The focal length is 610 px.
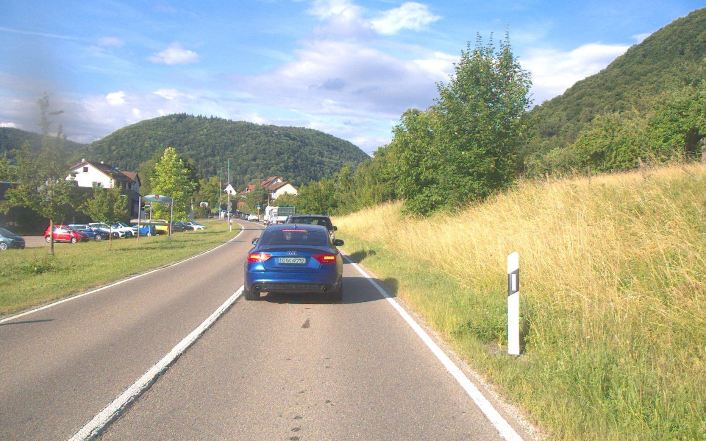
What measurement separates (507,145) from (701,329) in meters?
21.8

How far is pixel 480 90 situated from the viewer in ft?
89.2

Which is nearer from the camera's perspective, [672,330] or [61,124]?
[672,330]

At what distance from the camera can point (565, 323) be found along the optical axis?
7.06 metres

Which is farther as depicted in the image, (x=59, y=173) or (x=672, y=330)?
(x=59, y=173)

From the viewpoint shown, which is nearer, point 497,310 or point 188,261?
point 497,310

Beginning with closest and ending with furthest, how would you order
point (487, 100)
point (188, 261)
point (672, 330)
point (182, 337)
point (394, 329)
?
point (672, 330) → point (182, 337) → point (394, 329) → point (188, 261) → point (487, 100)

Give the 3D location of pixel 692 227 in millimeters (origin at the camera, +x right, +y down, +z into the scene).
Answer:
(4831, 96, 8677)

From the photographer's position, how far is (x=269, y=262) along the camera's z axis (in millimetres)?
10465

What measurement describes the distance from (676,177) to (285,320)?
9.90 metres

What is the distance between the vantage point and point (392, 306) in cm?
1092

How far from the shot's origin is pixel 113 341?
744 centimetres

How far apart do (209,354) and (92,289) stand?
7167 mm

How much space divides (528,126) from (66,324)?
2335 cm

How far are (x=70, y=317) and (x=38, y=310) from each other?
1193 millimetres

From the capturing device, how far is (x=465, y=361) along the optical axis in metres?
6.75

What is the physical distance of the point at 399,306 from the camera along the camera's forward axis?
427 inches

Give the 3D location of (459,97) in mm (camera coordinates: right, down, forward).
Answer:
(4939, -5446, 28302)

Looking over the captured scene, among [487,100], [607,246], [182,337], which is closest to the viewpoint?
[182,337]

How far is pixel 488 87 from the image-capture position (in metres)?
26.6

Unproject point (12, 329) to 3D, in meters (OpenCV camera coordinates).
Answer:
(-4.50, 1.38, 8.11)

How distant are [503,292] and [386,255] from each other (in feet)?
40.0

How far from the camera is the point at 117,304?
1059 centimetres
